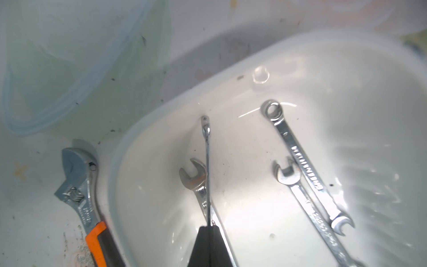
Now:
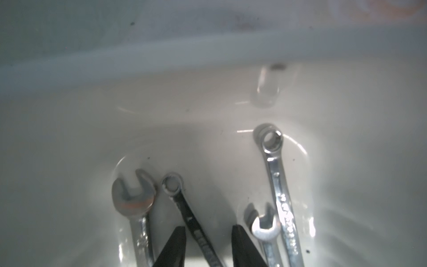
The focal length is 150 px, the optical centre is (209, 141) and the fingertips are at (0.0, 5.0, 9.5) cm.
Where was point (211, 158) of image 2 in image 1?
[235, 137]
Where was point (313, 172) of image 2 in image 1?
[315, 123]
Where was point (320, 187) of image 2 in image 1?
[325, 132]
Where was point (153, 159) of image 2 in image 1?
[198, 150]
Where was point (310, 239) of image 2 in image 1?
[331, 174]
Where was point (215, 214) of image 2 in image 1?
[249, 175]
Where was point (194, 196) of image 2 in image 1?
[231, 167]
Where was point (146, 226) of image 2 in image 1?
[205, 193]
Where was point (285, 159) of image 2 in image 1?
[289, 120]
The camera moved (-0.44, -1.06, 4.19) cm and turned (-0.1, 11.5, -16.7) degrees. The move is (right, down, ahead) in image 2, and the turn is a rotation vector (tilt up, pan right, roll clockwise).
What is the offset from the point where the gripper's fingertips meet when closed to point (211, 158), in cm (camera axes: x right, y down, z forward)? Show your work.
In image 1: (235, 137)
Lens distortion: small
Corrected for the turn = (235, 137) rotated by (0.1, -11.5, 16.7) degrees = (205, 140)
Parallax in y = 140 - 158 = -18 px
Pixels from centre = 140 - 141 = -1 px
Depth = (focal length * move down - pixels from centre * move ahead) / parallax = (150 * (-1.06) - (-1) * 4.19) / (-18) = (-159 - (-4.19)) / (-18) = -154.81 / (-18) = 8.6 cm
Right of the camera = (x - centre x) * depth / focal length = (211 - 209) * 8.6 / 150 = 0.1 cm
Down from the camera = (y - centre y) * depth / focal length = (158 - 141) * 8.6 / 150 = 1.0 cm
Offset = (right, down, depth) - fingertips = (0.1, 1.0, 8.6) - (0.0, 5.0, 9.5) = (0.1, -4.0, -0.9) cm
Would the fingertips close on that exact spot? no
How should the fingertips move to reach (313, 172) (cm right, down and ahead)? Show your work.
In image 1: (315, 123)
Lens distortion: small
Corrected for the turn = (315, 123) rotated by (0.1, -11.5, 16.7) degrees = (276, 148)
Parallax in x = 276 - 313 = -37 px
Pixels from centre = 276 - 209 = 67 px
Depth = (focal length * move right - pixels from centre * move ahead) / parallax = (150 * (-0.44) - 67 * 4.19) / (-37) = (-66 - 280.73) / (-37) = -346.73 / (-37) = 9.4 cm
Right of the camera = (x - centre x) * depth / focal length = (313 - 209) * 9.4 / 150 = 6.5 cm
Down from the camera = (y - centre y) * depth / focal length = (172 - 141) * 9.4 / 150 = 1.9 cm
Offset = (right, down, depth) - fingertips = (6.5, 1.9, 9.4) - (0.0, 5.0, 9.5) = (6.5, -3.1, -0.1) cm
Would the fingertips close on that exact spot? no
